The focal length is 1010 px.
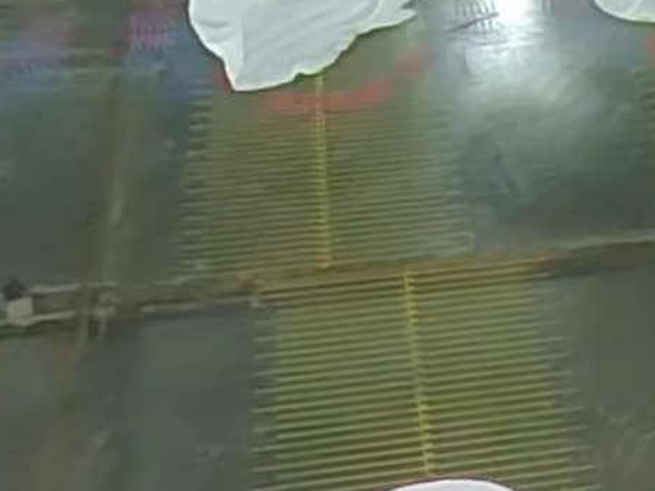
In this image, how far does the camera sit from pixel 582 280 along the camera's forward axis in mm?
923

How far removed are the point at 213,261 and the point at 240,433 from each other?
0.207 m

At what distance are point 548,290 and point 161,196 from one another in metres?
0.413

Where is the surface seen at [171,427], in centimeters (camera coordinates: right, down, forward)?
(-12.7, 15.6, 90.1)

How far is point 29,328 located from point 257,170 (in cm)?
27.0

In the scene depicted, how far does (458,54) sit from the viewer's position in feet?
3.997

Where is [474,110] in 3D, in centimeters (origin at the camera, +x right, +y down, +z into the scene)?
(16.5, -15.0, 113.8)

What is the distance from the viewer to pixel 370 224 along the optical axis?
1033 mm

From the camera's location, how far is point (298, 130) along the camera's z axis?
114.8 centimetres

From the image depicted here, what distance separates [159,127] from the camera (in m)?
1.175

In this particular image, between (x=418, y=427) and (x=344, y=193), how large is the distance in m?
0.303

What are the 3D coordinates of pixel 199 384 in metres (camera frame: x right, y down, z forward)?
(-0.107, 0.123, 0.924)

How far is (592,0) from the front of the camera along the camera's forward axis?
49.57 inches

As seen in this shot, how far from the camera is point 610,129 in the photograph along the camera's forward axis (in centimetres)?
108.4

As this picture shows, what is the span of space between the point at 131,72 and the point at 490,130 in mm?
415

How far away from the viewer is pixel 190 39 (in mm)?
1290

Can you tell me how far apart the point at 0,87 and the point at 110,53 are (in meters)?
0.123

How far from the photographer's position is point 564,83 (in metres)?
1.144
